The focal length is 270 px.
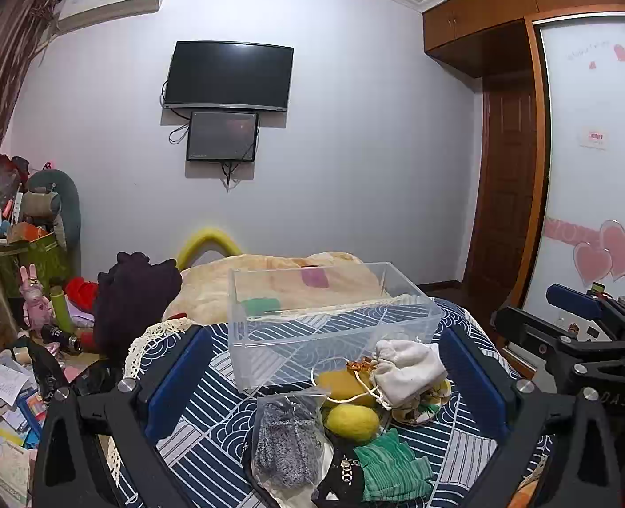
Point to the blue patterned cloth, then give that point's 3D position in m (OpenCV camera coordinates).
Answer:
[202, 442], at (-0.109, 0.181, 0.202)

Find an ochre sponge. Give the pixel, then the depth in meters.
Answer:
(344, 384), 0.249 meters

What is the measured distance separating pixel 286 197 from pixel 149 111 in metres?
1.008

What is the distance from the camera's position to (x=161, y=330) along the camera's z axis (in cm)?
36.0

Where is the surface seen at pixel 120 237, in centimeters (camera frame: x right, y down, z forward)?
(-117.1, -9.5, 136.3)

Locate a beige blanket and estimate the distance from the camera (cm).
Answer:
(281, 278), 40.0 cm

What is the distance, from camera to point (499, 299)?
1.802 metres

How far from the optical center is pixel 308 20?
51.45 inches

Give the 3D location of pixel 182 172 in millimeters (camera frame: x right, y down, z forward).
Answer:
(-753, -462, 1396)

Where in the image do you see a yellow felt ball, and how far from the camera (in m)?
(352, 422), 0.208 m

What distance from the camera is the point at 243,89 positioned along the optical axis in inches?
51.33

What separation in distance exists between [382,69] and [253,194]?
4.126 ft

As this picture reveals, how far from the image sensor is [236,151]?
1.398 m

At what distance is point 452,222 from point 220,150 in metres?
1.900

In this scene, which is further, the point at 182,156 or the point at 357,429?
the point at 182,156

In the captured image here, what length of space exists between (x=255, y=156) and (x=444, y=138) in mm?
1475

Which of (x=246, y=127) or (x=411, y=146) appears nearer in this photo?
(x=246, y=127)

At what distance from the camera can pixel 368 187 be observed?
1.783 metres

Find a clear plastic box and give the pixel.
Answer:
(326, 318)

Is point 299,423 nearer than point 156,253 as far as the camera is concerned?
Yes

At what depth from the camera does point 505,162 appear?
5.556 ft

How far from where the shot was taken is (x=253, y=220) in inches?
63.62

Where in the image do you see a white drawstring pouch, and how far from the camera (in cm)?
(408, 371), 24.2 cm
